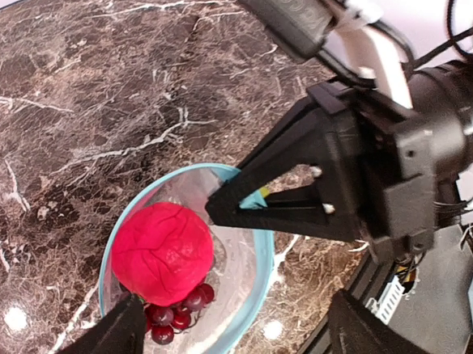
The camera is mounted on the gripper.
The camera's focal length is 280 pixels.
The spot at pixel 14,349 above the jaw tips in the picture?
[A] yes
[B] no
[B]
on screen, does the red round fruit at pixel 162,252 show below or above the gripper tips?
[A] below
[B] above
[B]
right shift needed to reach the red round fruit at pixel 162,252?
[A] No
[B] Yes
[A]
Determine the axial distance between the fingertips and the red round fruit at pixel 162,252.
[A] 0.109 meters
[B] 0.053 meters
[B]
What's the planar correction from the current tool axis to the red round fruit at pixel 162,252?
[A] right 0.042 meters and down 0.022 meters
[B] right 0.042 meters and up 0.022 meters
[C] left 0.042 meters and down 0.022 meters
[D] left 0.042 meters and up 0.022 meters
[C]
